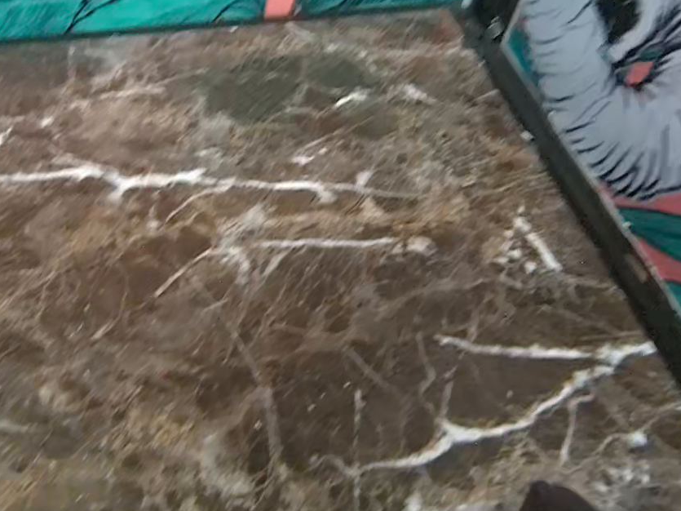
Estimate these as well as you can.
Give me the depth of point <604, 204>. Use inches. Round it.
It's roughly 17 inches from the lens.

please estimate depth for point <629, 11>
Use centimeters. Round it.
Its depth is about 41 centimeters.

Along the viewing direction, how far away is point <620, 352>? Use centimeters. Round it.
Somewhere near 33 centimeters.

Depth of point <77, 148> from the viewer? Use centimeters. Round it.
34 centimeters or so.

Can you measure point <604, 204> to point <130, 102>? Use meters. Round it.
About 0.35 meters.

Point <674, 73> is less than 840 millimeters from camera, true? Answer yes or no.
yes

